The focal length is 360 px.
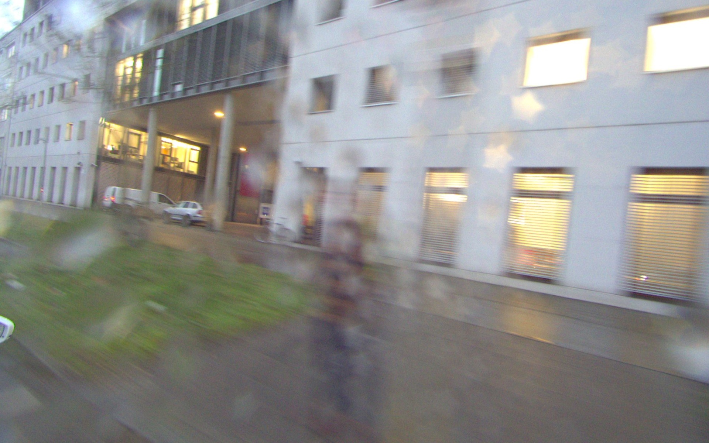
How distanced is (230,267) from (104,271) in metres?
2.31

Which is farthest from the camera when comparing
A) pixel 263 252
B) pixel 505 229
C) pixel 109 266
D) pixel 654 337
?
pixel 263 252

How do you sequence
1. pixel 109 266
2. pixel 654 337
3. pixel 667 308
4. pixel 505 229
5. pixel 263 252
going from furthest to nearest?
pixel 263 252 → pixel 505 229 → pixel 667 308 → pixel 109 266 → pixel 654 337

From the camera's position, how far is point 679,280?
8.19 m

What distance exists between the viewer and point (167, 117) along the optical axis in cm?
2620

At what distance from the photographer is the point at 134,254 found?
8.45 metres

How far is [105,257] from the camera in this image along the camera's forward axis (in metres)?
7.74

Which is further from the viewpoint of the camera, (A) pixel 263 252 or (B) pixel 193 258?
(A) pixel 263 252

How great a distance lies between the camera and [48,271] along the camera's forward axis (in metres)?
6.04

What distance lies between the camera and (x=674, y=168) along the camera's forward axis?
829 centimetres

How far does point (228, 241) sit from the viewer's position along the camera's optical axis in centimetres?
1393

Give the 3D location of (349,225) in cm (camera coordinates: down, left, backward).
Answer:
(-4, 5, -258)

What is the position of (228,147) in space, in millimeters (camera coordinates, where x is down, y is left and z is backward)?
(-4249, 6723, -19225)

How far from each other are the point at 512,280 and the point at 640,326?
3.35 m

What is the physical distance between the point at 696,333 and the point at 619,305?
195 centimetres

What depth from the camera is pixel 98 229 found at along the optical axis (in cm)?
1315

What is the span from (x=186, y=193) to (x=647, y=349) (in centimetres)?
3579

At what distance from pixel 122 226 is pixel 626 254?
12404 millimetres

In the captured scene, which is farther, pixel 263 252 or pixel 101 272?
pixel 263 252

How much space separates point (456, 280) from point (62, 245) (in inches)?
399

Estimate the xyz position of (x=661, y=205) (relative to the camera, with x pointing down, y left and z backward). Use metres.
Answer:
(-0.59, -7.24, -8.63)

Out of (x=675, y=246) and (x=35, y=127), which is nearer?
(x=675, y=246)

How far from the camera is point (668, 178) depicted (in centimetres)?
839
